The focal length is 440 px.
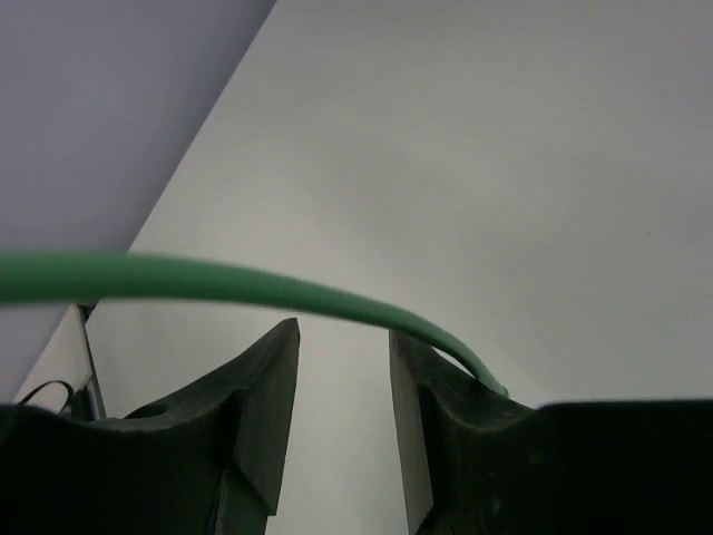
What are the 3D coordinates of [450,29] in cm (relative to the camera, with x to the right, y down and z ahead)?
(7.2, -18.9, 34.2)

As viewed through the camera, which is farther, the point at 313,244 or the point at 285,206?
the point at 285,206

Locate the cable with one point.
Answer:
(223, 279)

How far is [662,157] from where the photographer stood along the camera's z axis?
0.213 metres

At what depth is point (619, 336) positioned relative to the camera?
19.9 centimetres

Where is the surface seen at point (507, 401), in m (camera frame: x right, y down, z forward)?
(0.027, 0.024, 0.079)

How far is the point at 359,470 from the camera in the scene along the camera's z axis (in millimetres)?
263

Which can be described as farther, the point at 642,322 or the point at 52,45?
the point at 52,45

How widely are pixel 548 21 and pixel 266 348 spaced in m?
0.290

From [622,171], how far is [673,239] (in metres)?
0.045

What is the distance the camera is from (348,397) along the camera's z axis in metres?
0.287

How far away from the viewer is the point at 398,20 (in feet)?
1.279

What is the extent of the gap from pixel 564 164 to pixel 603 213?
3.9cm

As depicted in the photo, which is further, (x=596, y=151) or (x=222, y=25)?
(x=222, y=25)

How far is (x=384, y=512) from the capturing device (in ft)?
0.799

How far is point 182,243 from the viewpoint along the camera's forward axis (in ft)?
1.690

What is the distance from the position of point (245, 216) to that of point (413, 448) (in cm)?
38.9

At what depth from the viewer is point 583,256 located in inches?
8.71
